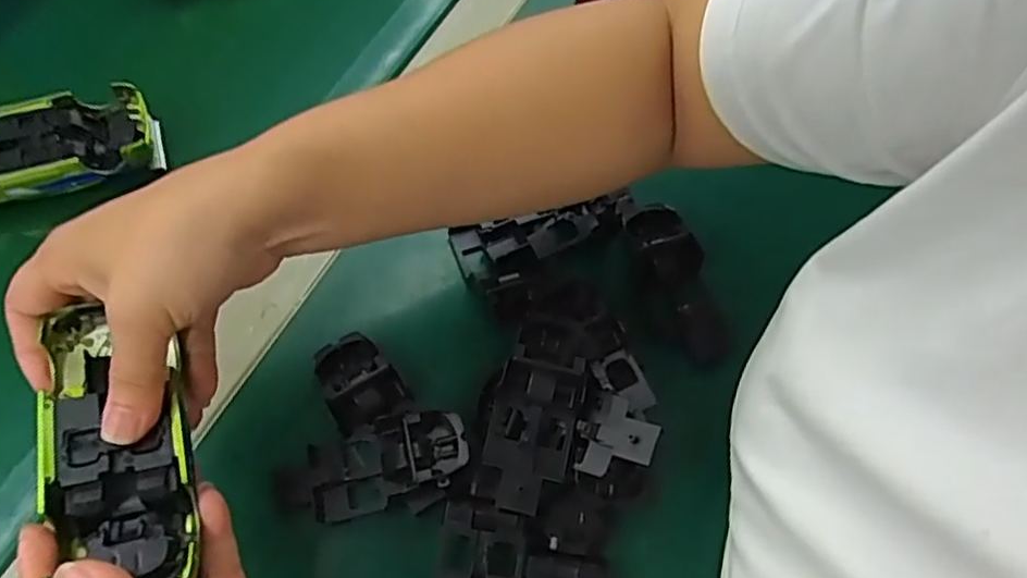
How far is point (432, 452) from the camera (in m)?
0.352
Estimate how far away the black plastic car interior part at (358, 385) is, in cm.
38.8
